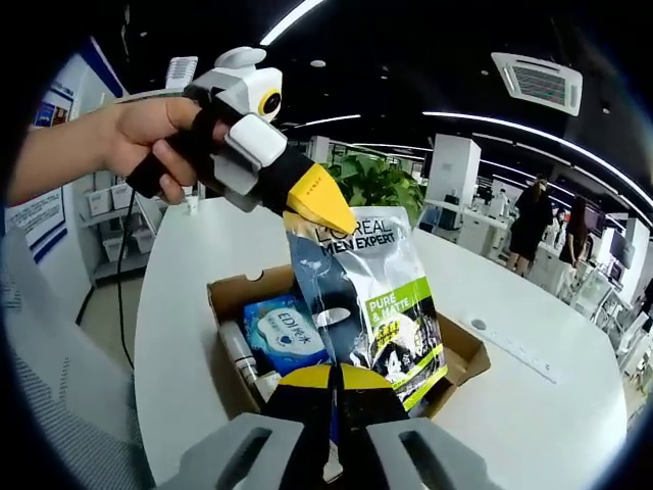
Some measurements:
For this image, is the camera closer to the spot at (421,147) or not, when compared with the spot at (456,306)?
Nope.
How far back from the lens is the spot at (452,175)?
455.1 centimetres.
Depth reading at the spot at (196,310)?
33.2 centimetres.
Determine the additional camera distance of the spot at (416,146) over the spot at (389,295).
495.6 centimetres.
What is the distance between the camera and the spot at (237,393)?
21.2 centimetres.
